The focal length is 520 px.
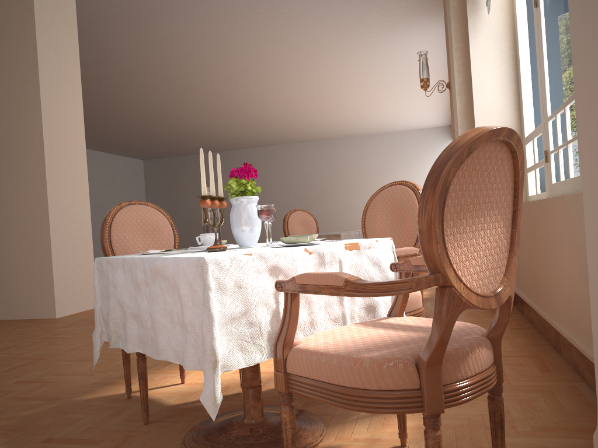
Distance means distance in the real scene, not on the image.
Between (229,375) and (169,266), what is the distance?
138 centimetres

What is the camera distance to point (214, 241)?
1.64m

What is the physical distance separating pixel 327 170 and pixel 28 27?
14644 millimetres

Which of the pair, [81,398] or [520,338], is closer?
[81,398]

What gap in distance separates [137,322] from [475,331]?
102cm

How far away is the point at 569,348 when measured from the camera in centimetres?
242

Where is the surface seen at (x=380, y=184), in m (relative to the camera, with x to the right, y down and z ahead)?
(2.97, -1.69, 18.90)

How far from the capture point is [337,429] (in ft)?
6.13

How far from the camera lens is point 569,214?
89.3 inches

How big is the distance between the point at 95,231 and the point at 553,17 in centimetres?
1738

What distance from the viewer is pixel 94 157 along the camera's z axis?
720 inches

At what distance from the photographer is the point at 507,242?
128 centimetres

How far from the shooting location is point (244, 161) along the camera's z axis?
2021 cm

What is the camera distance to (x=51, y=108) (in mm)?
5363

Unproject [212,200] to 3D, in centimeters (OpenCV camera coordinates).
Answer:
(-27, -9, 163)

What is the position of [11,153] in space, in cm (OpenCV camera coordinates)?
(-295, -79, 533)

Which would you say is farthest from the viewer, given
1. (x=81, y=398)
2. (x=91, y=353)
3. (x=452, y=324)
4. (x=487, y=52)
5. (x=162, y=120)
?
(x=162, y=120)

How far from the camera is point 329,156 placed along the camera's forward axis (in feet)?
63.5

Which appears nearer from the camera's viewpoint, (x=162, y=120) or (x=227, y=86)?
(x=227, y=86)

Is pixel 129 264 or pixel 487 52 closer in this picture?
pixel 129 264

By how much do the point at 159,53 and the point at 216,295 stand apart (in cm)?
877

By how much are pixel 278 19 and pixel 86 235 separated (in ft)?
14.9

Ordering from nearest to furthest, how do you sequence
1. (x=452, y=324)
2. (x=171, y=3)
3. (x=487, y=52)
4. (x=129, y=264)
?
1. (x=452, y=324)
2. (x=129, y=264)
3. (x=487, y=52)
4. (x=171, y=3)
